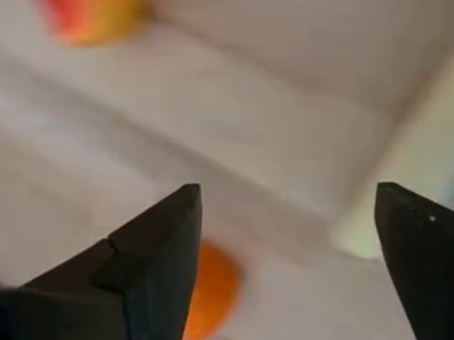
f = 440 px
Moving the small orange @ (218,282) horizontally to reach the pale knife handle @ (441,135): right or left? Answer: right
Would carrying the small orange @ (218,282) to the pale knife handle @ (441,135) move it farther from the camera or closer to the camera? Answer: closer
Assuming the small orange @ (218,282) stays put, should the pale knife handle @ (441,135) be carried down or up in the picture to reach it? Answer: down
